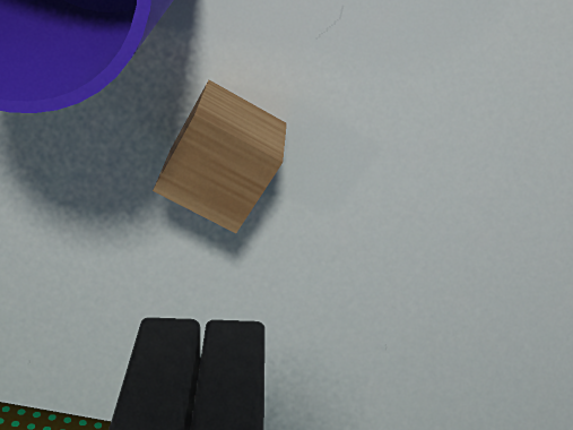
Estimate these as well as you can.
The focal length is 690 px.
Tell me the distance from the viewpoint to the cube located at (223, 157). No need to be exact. ~22cm
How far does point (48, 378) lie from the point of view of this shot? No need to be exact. ~32cm
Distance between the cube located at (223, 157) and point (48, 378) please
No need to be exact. ~16cm
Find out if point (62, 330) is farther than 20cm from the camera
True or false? True
